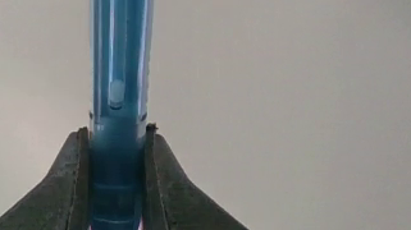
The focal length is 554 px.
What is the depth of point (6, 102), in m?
0.339
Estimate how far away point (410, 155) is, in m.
0.240
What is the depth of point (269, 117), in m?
0.268
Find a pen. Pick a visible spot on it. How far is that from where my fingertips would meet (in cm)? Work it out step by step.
Where the fingertips would meet: at (118, 142), depth ~ 14.9 cm
Pen: at (124, 3), depth ~ 10.7 cm
Forward = object depth - fingertip depth = 10.7 - 14.9 = -4.2 cm
Right of the fingertips ~ 0.2 cm
Down from the fingertips ~ -3.2 cm
Total distance = sqrt(forward**2 + right**2 + down**2) = sqrt((-4.2)**2 + 0.2**2 + (-3.2)**2) = 5.3 cm
